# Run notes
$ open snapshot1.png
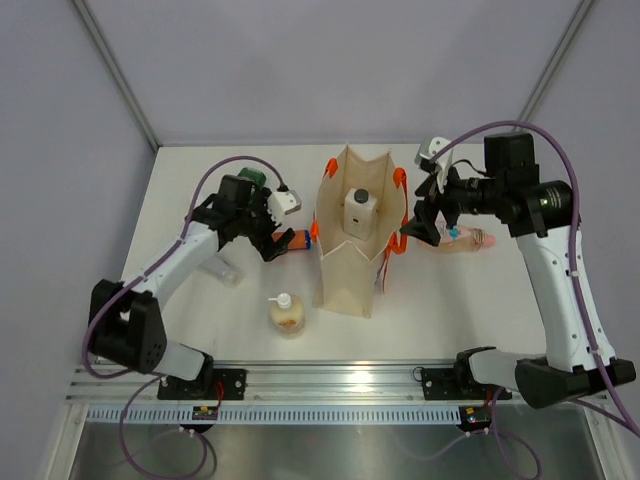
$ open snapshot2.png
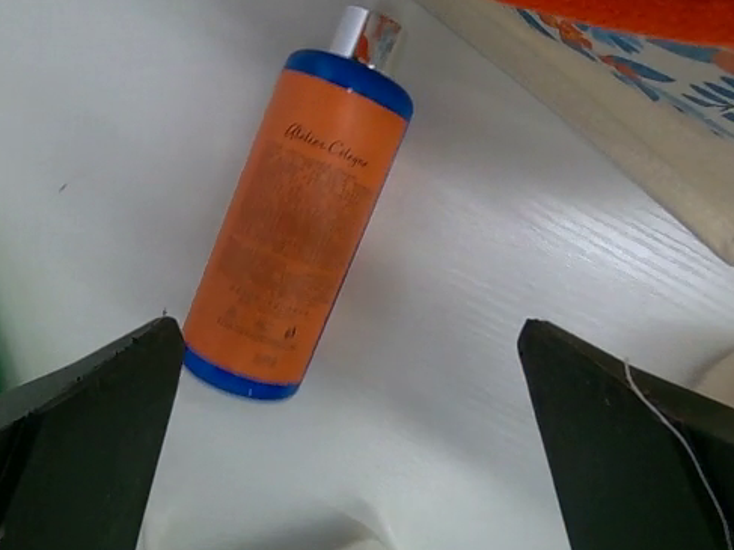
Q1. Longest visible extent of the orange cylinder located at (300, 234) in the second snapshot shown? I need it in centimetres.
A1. The real-world length of the orange cylinder located at (300, 234) in the second snapshot shown comes to approximately 15.7 centimeters.

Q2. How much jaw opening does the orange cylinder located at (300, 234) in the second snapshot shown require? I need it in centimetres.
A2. From the image, the width of the orange cylinder located at (300, 234) in the second snapshot shown is estimated at 5.4 centimeters.

